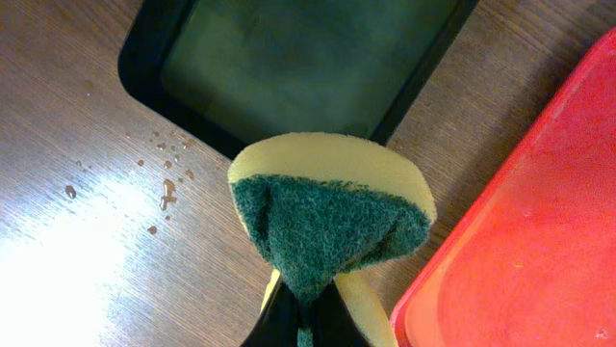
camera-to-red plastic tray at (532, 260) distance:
22.9 centimetres
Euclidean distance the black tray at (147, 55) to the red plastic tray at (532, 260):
32.5 centimetres
